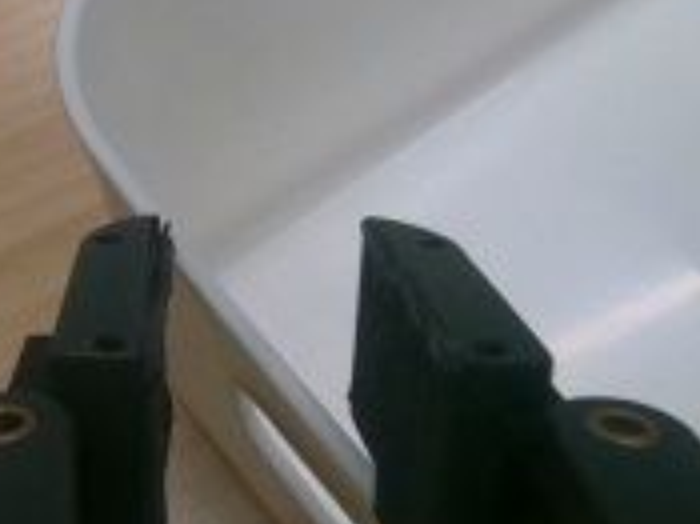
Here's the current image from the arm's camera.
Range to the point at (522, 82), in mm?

244

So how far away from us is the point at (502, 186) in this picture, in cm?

22.7

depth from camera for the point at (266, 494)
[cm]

17.6

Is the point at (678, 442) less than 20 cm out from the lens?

yes

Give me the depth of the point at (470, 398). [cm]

8.1

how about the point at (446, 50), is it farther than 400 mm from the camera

no

